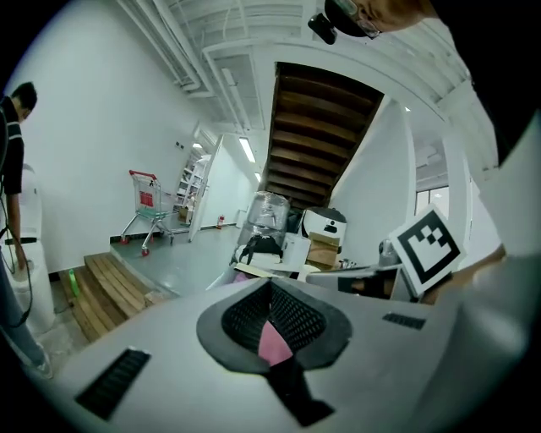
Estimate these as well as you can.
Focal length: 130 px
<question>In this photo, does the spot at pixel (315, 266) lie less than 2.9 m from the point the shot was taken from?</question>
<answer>yep</answer>
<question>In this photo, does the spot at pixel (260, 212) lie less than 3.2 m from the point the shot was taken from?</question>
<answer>yep</answer>
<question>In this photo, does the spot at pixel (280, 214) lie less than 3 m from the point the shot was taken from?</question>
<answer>yep</answer>
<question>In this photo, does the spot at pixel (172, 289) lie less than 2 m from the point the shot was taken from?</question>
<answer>yep</answer>
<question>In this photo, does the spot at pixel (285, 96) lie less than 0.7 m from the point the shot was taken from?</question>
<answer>nope</answer>
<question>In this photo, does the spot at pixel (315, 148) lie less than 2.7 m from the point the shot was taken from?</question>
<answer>yep</answer>
